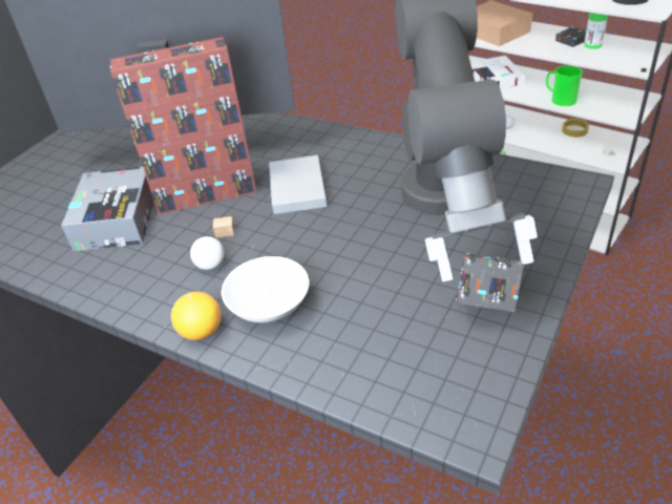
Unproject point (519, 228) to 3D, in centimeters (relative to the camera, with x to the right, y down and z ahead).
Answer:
(26.1, -3.4, 93.2)

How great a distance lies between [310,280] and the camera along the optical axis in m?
1.103

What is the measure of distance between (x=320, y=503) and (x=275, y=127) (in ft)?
3.355

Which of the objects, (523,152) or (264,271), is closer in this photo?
(264,271)

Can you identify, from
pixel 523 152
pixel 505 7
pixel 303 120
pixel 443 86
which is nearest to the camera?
pixel 443 86

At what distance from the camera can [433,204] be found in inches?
46.80

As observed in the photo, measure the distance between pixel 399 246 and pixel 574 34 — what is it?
55.74 inches

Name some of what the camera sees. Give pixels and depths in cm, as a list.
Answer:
- box [489,282]: 95.1 cm
- ball [207,253]: 110.9 cm
- bowl [265,289]: 109.0 cm

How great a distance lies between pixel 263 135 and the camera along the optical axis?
147.9cm

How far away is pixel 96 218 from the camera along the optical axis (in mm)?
1183

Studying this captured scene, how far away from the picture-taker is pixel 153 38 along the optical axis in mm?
1235

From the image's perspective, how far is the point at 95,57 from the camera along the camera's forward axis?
49.48 inches

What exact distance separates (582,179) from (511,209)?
0.167m

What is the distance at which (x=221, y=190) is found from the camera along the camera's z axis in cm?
128.7

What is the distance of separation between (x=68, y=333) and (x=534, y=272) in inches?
51.52

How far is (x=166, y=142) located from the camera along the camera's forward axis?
1.190 meters

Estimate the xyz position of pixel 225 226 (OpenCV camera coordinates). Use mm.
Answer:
(-206, -48, 1199)

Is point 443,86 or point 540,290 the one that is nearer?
point 443,86
